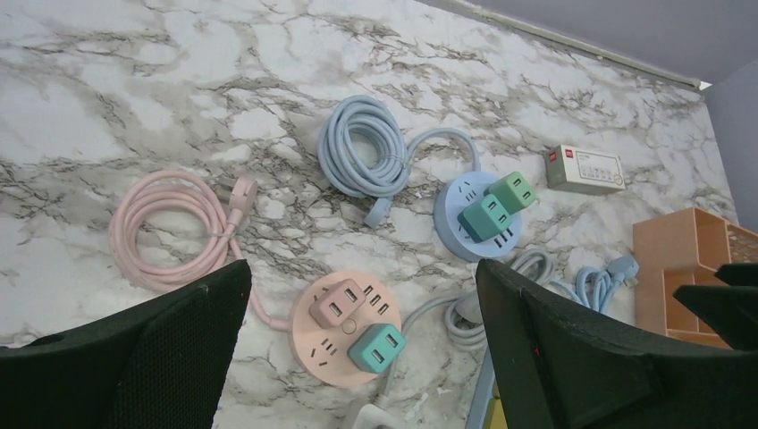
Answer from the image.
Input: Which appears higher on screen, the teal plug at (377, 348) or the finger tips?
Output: The finger tips.
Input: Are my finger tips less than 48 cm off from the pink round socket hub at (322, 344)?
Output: Yes.
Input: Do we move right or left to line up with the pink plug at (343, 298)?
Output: Left.
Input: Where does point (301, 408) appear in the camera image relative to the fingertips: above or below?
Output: Below.
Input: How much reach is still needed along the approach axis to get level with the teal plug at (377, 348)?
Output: 4.5 cm.
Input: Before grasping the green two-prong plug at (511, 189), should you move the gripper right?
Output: Yes.
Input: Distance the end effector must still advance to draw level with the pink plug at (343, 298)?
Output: 7.8 cm.
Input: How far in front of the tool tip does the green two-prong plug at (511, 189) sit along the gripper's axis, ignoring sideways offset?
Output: 22.0 cm.
